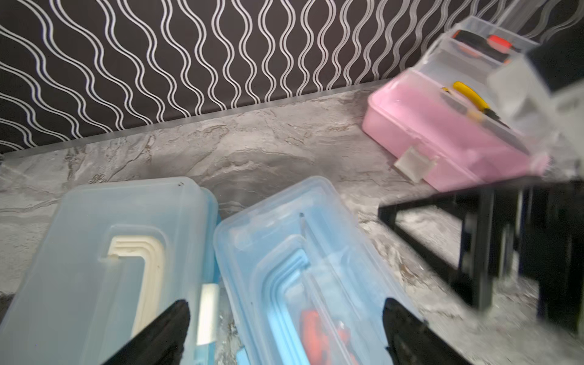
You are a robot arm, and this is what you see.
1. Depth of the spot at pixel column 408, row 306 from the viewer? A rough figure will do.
24 centimetres
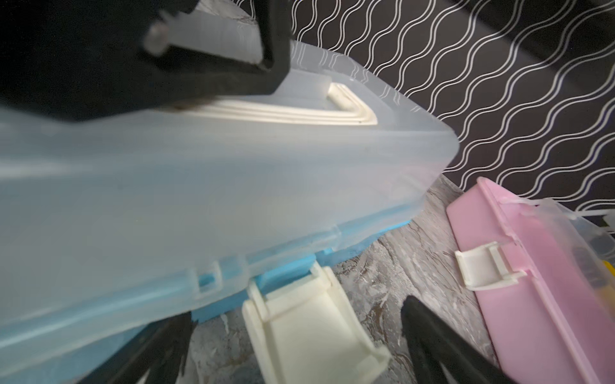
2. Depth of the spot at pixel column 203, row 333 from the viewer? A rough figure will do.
15 centimetres
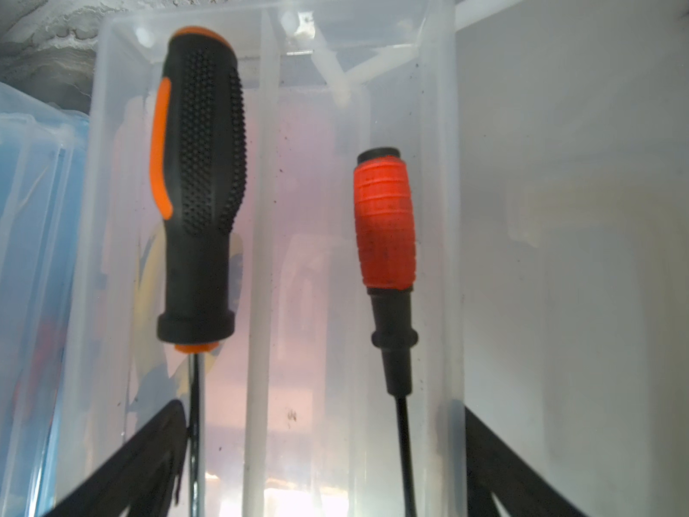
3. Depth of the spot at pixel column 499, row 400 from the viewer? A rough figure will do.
24 centimetres
